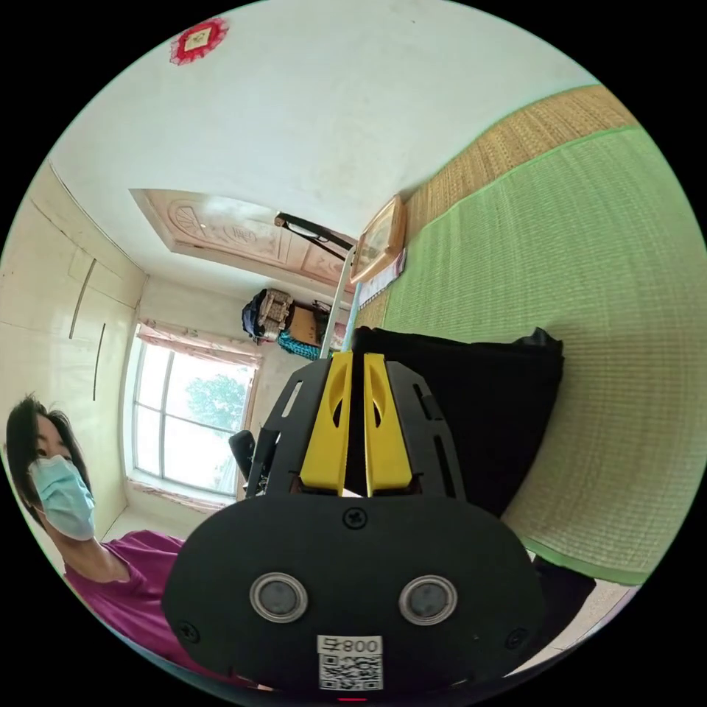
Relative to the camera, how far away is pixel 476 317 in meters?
0.448

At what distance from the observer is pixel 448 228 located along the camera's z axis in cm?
58.9

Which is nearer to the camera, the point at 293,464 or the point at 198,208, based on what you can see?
the point at 293,464

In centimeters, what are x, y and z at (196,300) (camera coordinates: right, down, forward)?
(-285.3, -101.6, 289.8)

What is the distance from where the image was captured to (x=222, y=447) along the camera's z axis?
3.348 m

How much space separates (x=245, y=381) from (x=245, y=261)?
85.46 inches

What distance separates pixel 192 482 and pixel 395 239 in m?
5.302

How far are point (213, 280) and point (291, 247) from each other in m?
1.774

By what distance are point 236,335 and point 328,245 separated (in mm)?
2589

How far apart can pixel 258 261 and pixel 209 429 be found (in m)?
3.219

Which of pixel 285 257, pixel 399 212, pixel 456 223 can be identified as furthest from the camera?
pixel 285 257

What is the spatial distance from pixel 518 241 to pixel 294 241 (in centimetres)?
181.4

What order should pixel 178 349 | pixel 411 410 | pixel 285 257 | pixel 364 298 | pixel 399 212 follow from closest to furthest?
pixel 411 410
pixel 399 212
pixel 364 298
pixel 285 257
pixel 178 349

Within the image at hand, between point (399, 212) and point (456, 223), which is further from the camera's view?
point (399, 212)

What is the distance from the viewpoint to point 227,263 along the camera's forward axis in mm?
2060

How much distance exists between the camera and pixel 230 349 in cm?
315.8

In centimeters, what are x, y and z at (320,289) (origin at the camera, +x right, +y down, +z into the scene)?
(-48.2, -87.3, 251.6)

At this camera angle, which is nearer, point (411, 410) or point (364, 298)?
point (411, 410)

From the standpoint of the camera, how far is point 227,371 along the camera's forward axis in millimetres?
3316

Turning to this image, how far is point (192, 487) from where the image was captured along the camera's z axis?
117.40 inches

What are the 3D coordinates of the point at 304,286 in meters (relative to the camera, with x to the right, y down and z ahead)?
(-0.676, -0.895, 2.442)

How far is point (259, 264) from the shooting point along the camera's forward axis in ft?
7.247

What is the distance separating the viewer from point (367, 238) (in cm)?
111.5
